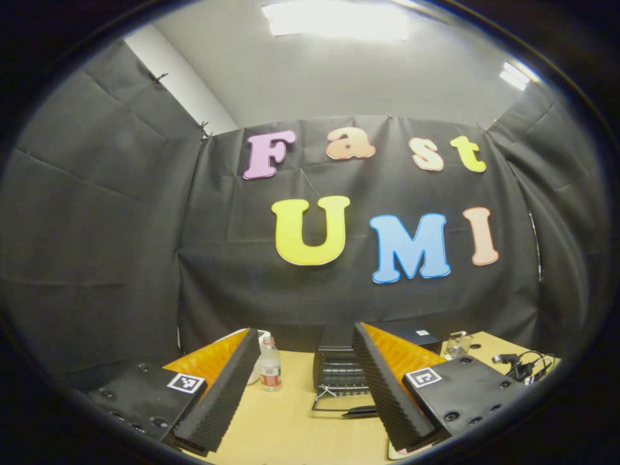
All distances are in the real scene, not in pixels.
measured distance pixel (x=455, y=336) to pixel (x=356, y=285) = 20.0 in.
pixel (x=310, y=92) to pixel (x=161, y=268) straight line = 109.3 in.
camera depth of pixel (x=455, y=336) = 21.9 in.
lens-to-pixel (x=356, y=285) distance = 32.3 in.
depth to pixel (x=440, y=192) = 35.0 in.
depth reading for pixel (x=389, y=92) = 75.3 in.
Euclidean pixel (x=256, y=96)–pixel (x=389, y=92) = 70.8 in.
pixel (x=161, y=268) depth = 30.4 in.
